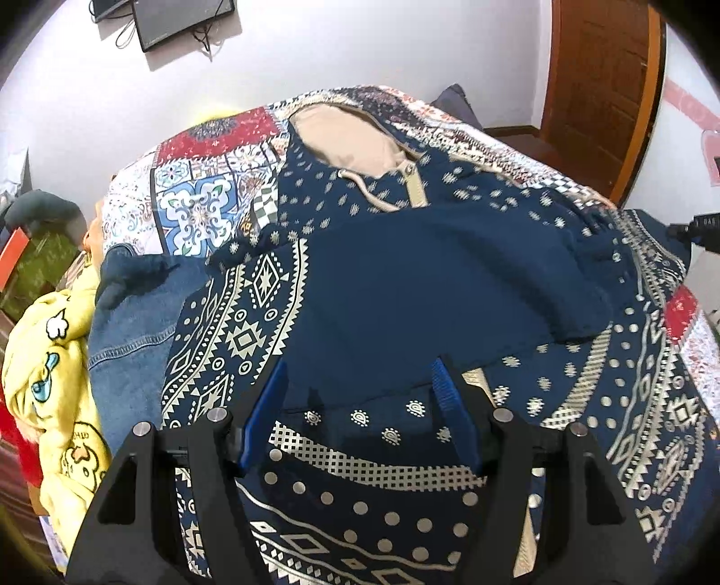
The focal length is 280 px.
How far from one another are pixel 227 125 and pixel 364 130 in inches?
12.85

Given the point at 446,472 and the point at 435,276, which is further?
the point at 435,276

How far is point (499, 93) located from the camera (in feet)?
4.197

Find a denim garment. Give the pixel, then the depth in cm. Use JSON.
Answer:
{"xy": [131, 324], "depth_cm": 24.2}

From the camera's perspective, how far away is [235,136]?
0.423 metres

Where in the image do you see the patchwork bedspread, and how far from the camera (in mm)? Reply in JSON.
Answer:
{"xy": [198, 207], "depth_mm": 344}

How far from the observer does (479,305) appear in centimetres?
17.9

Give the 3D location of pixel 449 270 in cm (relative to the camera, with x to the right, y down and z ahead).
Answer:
(6.4, -1.5, 19.2)

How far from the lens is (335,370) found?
0.561ft

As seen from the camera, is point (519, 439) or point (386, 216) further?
point (386, 216)

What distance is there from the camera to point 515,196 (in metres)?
0.239

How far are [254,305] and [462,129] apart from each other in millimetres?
533

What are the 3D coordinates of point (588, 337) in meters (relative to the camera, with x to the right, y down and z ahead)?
(0.179, 0.037, 0.160)

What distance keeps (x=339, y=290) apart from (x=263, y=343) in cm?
6.8

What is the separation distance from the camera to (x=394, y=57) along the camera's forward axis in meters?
0.978

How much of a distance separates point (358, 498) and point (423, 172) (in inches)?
10.10

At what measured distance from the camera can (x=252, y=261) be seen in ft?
0.770

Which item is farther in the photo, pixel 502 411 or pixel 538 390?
pixel 538 390

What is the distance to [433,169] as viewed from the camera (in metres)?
0.227
